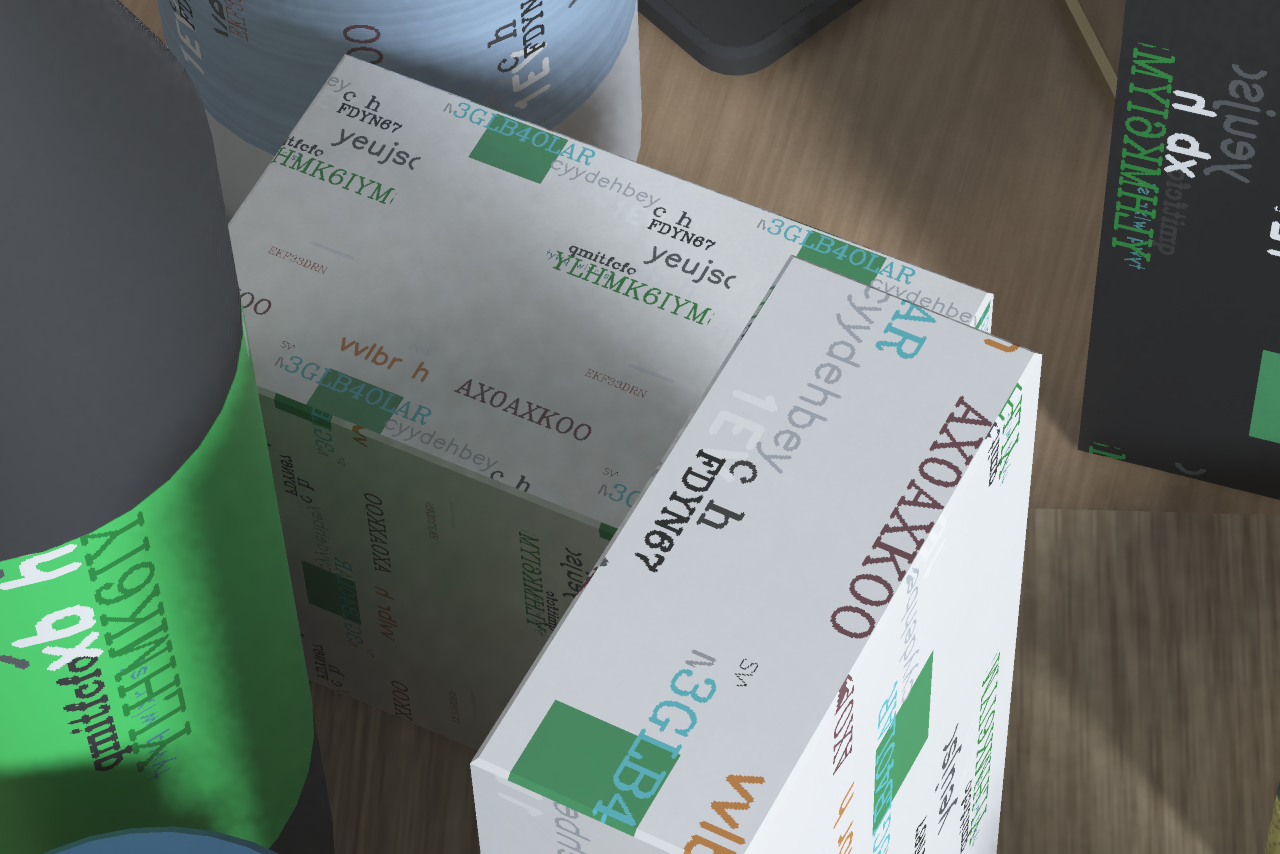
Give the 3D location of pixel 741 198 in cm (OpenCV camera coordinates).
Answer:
(1.9, -4.3, 78.3)

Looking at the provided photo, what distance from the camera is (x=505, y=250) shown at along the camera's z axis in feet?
2.183

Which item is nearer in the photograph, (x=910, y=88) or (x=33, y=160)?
(x=33, y=160)

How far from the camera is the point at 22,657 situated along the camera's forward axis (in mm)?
579

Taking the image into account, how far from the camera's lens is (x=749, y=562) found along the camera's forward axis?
51.8 cm

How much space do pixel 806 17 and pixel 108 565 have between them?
271 millimetres

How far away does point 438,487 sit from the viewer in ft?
2.126

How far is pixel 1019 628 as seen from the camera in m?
0.726

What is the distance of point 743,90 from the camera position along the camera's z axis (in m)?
0.798

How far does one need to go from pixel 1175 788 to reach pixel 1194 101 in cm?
12.3

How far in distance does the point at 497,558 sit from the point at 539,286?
1.74 inches

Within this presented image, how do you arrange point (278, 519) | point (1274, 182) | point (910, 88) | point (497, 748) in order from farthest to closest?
point (910, 88) > point (1274, 182) > point (278, 519) > point (497, 748)

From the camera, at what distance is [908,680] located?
53.8 cm

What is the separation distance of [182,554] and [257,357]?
0.079 m

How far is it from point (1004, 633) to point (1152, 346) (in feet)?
0.467

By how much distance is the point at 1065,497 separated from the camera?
742 mm

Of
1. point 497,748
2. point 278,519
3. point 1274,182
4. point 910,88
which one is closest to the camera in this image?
point 497,748

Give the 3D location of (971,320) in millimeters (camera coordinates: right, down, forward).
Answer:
(53, -17, 655)

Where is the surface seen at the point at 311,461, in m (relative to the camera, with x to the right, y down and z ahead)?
(-0.053, 0.006, 0.661)

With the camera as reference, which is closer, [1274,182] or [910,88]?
[1274,182]

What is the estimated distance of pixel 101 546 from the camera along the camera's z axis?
1.854 ft

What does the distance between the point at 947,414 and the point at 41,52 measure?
0.407 ft
